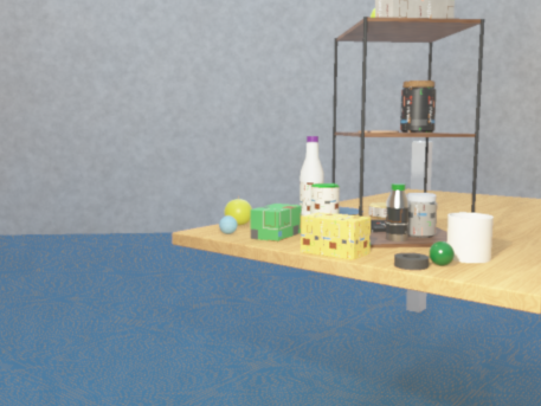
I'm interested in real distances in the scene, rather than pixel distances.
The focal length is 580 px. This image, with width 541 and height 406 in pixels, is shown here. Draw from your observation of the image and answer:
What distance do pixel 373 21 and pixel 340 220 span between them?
41.3cm

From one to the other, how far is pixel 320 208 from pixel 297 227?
0.09 meters

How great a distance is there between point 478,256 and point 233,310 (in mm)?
1886

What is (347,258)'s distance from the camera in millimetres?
1132

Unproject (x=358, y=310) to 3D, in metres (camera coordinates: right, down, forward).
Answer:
(0.430, 0.529, 2.868)

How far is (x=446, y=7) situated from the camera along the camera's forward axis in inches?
49.87

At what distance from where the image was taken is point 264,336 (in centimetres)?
250.4

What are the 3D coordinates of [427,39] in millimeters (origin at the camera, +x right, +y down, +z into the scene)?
(385, -399, 1426)

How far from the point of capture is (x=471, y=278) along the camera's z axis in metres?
0.99

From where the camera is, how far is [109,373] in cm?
212.1

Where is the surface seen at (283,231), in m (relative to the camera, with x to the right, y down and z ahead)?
(0.029, 0.064, 1.318)

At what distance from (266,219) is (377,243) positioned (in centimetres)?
24.7

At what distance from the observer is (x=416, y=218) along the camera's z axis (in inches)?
51.34

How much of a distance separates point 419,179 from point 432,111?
1440mm

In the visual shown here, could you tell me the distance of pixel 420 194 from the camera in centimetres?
131.9

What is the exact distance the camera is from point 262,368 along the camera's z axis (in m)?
2.17

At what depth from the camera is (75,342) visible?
2.42 metres

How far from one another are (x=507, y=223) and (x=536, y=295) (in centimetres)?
71.2
